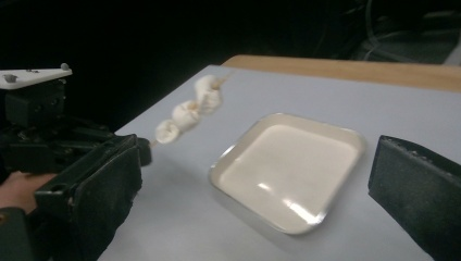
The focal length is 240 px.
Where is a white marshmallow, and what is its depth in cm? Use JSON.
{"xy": [166, 132], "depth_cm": 20.0}
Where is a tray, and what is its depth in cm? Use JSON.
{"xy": [282, 171], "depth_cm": 29.0}
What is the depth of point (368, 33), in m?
1.656
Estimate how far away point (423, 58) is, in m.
1.350
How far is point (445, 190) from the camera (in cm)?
6.3
